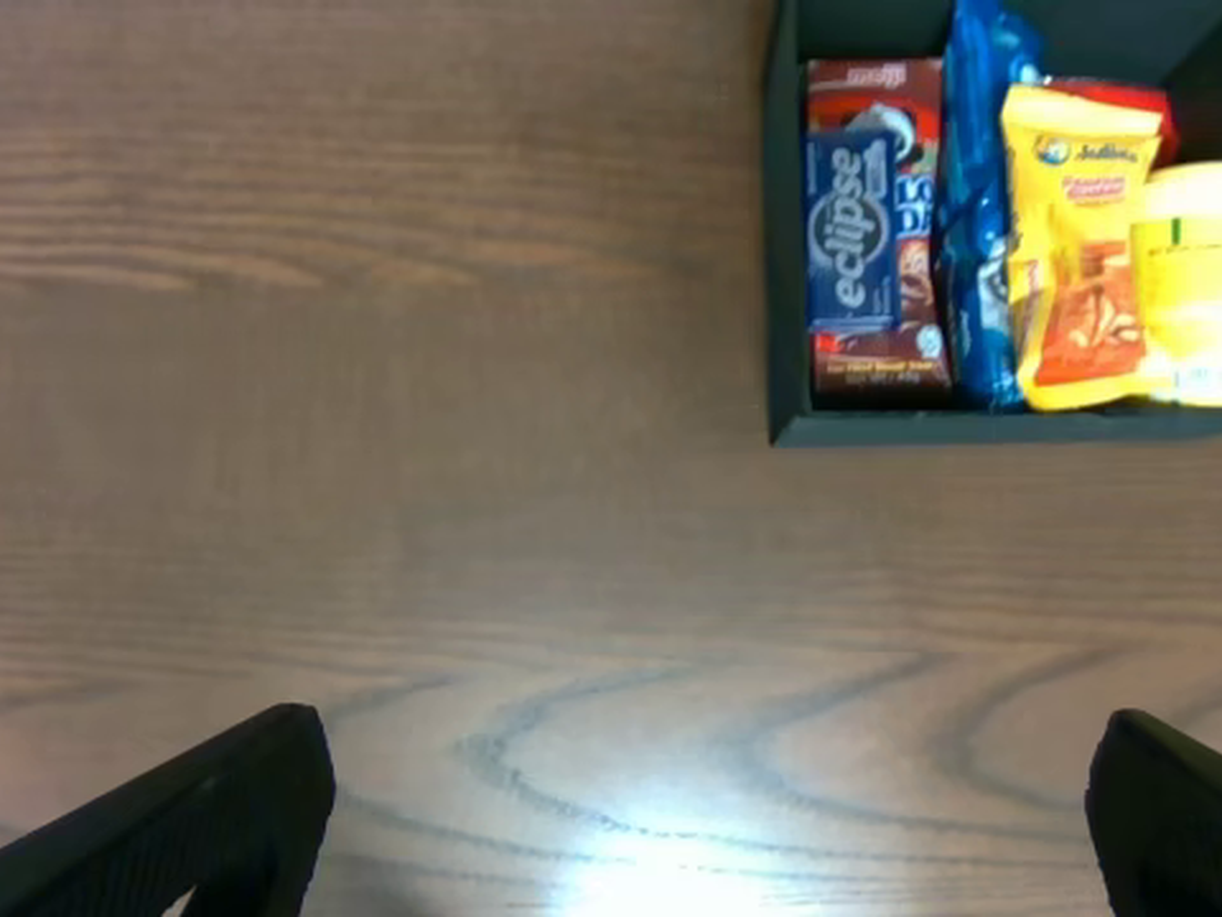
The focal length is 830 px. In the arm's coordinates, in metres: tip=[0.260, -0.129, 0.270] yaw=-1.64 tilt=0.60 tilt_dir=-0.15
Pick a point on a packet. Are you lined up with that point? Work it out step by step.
Packet: at (1080, 141)
Spot straight below the gripper: (667, 621)
Gap right in the image ≈ 0.153 m
Gap up in the image ≈ 0.184 m
Image right, in the arm's axes = (cos(yaw), sin(yaw)) = (cos(-1.64), sin(-1.64)) = (-0.069, -0.998)
Image up, in the arm's axes = (-sin(yaw), cos(yaw)) = (0.998, -0.069)
Move = gap right · image right + gap up · image up = 0.153 · (-0.069, -0.998) + 0.184 · (0.998, -0.069) = (0.173, -0.165) m
New position = tip + move = (0.260, -0.129) + (0.173, -0.165) = (0.433, -0.294) m
Length of the move = √(0.173² + (-0.165)²) = 0.239 m
Lined up (within 0.02 m)? 0.239 ≥ 0.02, so no
